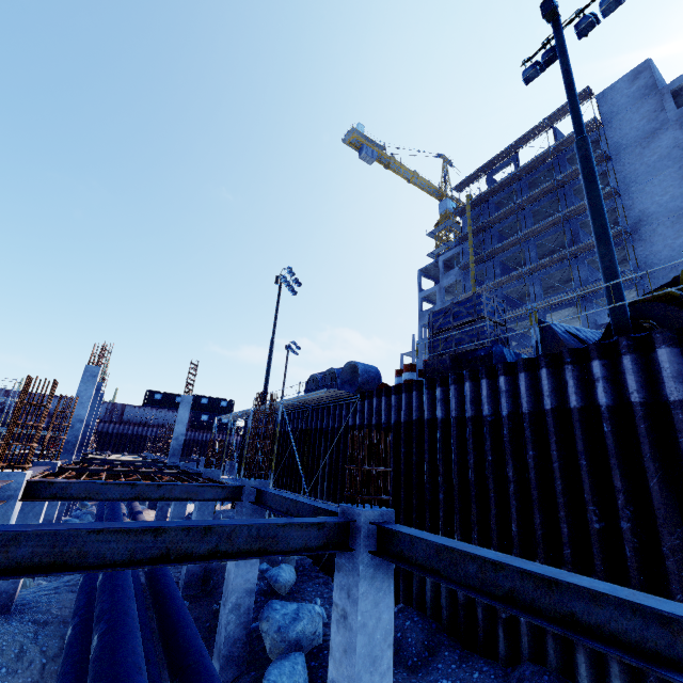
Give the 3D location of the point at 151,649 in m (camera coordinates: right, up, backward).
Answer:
(-3.49, -5.64, -6.26)

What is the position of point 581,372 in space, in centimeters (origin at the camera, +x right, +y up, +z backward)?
(491, -64, -699)

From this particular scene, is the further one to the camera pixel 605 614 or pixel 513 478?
pixel 513 478

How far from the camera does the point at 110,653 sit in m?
4.88

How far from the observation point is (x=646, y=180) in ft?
91.2

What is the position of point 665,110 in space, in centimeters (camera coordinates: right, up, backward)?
(2639, 1883, -2783)

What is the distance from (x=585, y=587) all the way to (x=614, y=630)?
31 cm

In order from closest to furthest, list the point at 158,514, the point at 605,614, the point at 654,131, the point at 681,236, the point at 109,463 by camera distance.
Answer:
the point at 605,614, the point at 109,463, the point at 158,514, the point at 681,236, the point at 654,131

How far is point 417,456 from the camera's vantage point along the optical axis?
33.0 ft

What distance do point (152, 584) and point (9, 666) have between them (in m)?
2.95

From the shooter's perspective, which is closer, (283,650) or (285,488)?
(283,650)

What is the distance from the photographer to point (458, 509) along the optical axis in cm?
848

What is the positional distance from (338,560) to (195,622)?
349 inches

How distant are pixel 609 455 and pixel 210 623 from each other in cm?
1165

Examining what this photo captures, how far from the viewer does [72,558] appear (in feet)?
10.7

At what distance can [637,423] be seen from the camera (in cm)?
595

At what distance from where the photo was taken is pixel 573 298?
30203 millimetres

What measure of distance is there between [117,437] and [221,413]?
14134 millimetres

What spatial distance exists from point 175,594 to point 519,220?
43.2 meters

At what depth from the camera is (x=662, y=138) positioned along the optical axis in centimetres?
2756

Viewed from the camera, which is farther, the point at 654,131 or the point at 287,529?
the point at 654,131

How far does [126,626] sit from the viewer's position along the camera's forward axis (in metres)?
5.56

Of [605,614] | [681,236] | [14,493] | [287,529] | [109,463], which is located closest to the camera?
[605,614]
